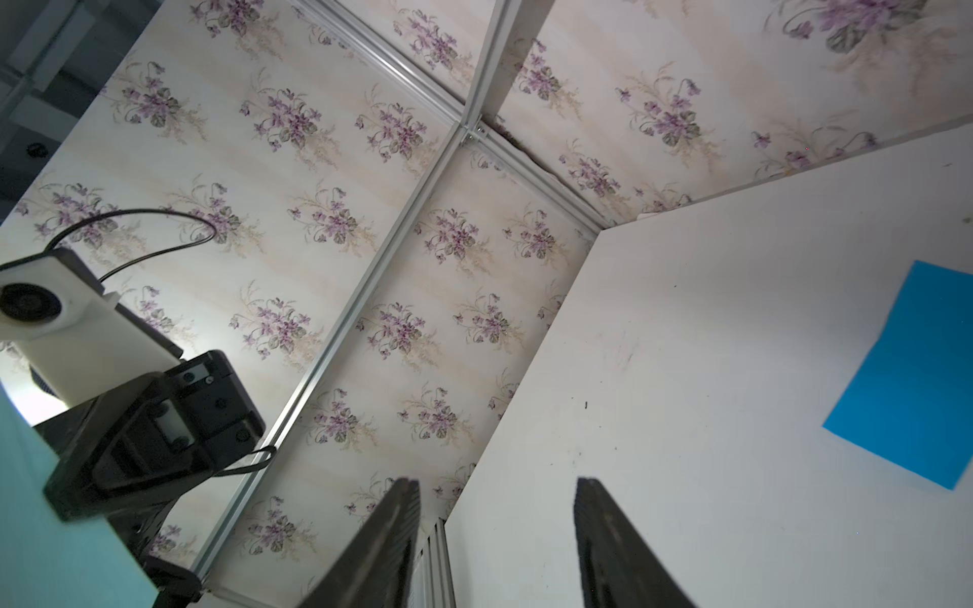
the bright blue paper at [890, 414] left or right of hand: Right.
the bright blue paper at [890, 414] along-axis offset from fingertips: 111 mm.
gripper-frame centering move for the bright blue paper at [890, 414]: 265 mm right and 76 mm down.
